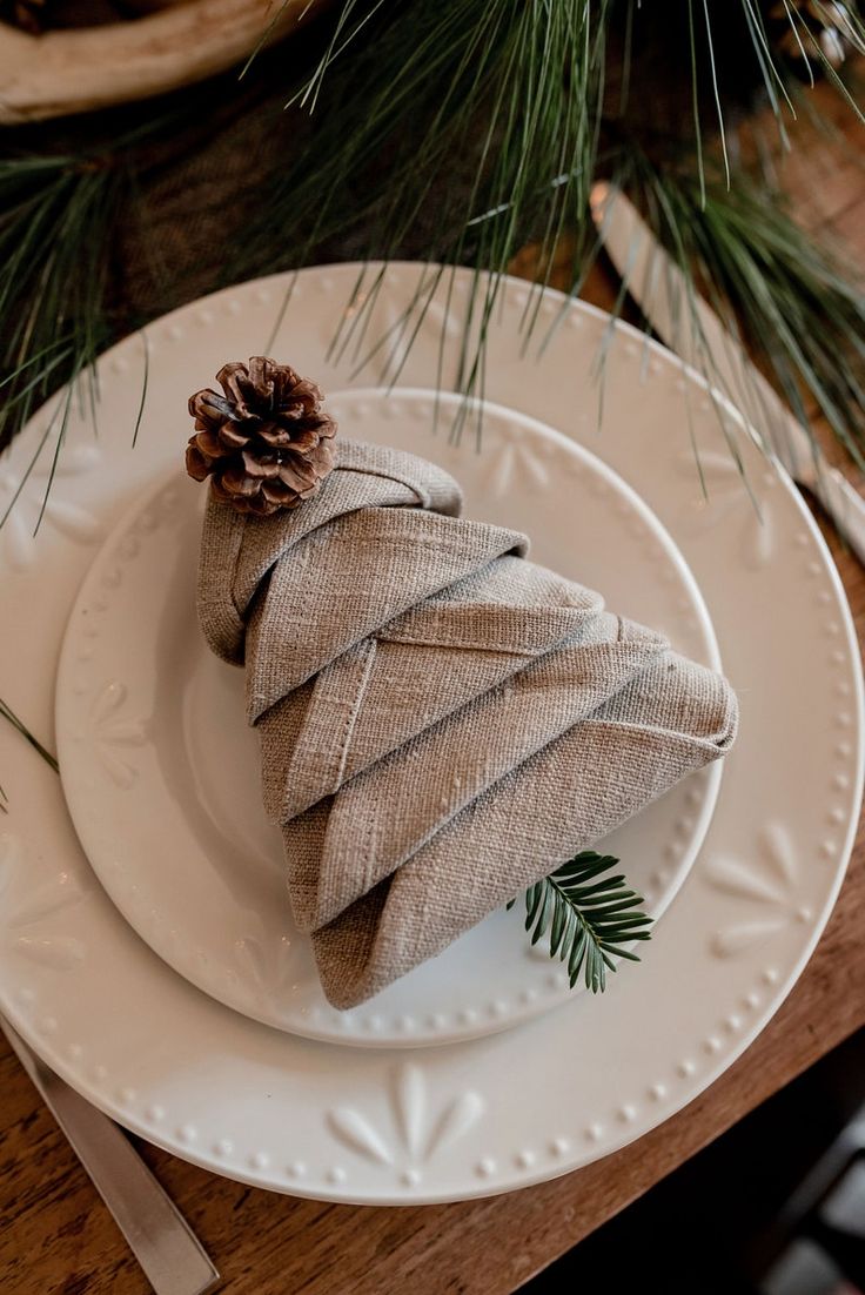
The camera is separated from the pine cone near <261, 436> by 48.7 centimeters.
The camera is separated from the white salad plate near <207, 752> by 54.0 centimeters.
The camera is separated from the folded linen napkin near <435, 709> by 48.1 centimeters.
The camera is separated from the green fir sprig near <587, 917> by 50.0 centimeters.
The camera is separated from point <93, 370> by 56.3 centimeters.
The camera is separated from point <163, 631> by 54.2 centimeters.
